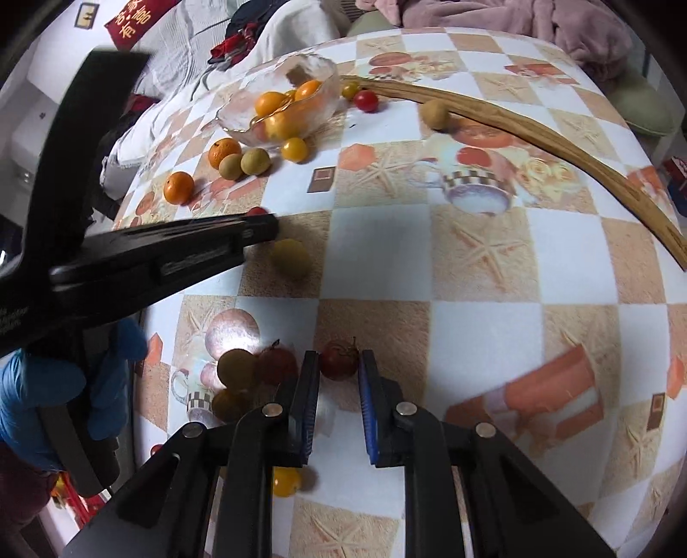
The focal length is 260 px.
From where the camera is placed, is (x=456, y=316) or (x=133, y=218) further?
(x=133, y=218)

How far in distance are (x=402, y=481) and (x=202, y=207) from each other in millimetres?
284

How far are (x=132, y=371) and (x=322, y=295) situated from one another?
0.23m

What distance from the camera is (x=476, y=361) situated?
12.0cm

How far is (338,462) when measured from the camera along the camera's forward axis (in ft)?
0.41

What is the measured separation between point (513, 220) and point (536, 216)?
0.061ft

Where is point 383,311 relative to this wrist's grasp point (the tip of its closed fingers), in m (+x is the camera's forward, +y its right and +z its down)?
(0.015, 0.024, -0.026)

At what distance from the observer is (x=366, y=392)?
8.8cm

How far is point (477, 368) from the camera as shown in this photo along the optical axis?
0.389 ft

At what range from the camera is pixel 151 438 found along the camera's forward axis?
0.18 meters

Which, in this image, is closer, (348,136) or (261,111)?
(348,136)

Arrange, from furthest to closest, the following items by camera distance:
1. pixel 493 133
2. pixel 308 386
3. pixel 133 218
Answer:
pixel 133 218 → pixel 493 133 → pixel 308 386

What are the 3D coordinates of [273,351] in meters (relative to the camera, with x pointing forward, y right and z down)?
(0.142, -0.036, 0.033)

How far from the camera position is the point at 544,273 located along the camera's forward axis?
117mm

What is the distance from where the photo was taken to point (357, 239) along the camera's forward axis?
163 millimetres

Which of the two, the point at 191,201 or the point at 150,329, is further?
the point at 191,201

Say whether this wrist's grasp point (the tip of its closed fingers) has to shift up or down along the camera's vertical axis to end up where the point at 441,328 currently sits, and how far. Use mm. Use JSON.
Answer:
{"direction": "up", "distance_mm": 18}

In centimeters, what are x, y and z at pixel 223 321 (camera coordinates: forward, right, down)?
(18.0, -8.3, 2.1)

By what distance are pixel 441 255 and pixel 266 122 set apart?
164mm

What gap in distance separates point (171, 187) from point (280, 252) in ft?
0.61

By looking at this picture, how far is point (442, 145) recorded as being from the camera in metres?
0.16

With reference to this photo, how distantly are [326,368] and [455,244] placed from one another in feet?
0.33

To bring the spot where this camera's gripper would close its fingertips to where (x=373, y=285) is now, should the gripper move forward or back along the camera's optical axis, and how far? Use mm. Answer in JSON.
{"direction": "forward", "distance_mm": 22}

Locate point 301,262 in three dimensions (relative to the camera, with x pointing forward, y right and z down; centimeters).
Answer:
(15.7, -2.2, -1.8)

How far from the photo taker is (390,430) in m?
0.07

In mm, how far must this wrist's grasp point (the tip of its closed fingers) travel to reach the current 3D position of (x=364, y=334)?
25

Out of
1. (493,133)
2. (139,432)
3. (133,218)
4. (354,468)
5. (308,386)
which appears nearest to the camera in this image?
(308,386)
